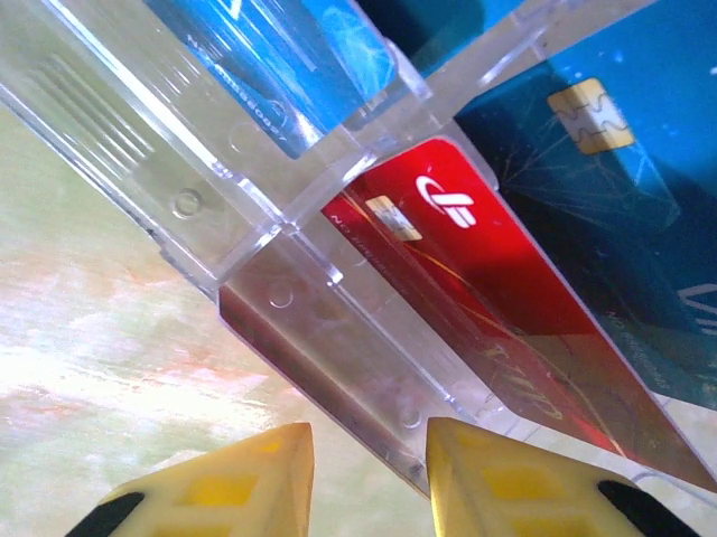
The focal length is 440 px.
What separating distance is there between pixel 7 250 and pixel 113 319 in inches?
1.25

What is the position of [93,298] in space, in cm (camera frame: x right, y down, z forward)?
(-7.5, 0.8, 12.1)

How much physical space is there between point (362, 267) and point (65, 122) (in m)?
0.087

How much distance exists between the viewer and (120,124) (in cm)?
11.3

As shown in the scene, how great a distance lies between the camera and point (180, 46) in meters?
0.111

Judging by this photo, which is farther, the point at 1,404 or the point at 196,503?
the point at 1,404

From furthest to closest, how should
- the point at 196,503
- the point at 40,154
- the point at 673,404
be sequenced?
the point at 673,404
the point at 40,154
the point at 196,503

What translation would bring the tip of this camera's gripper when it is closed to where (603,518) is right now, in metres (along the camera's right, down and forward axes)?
(0.029, -0.004, -0.038)

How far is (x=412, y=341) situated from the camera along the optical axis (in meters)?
0.140

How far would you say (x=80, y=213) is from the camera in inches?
4.56

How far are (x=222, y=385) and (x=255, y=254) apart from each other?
4.4cm

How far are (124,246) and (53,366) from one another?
1.62 inches

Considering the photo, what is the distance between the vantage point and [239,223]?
123mm

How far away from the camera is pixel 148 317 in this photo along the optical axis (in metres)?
0.126

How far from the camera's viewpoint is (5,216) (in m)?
0.113

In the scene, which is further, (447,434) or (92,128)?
(92,128)

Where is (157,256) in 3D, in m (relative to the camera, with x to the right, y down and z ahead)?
(-0.058, -0.004, 0.122)

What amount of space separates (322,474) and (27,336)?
99mm

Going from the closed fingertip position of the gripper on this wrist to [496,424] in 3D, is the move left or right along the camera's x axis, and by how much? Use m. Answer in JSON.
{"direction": "right", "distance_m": 0.047}

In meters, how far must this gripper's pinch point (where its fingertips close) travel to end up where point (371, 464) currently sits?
0.067

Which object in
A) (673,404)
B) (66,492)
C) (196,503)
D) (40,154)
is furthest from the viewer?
(673,404)

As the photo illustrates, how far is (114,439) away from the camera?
5.19 inches

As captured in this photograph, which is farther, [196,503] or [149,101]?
[149,101]

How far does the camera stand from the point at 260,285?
12.5 cm

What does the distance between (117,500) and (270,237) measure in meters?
0.074

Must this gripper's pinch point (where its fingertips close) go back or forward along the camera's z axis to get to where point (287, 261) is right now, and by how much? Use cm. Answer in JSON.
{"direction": "forward", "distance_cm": 3.1}

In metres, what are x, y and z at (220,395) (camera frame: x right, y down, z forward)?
(-0.044, 0.039, 0.135)
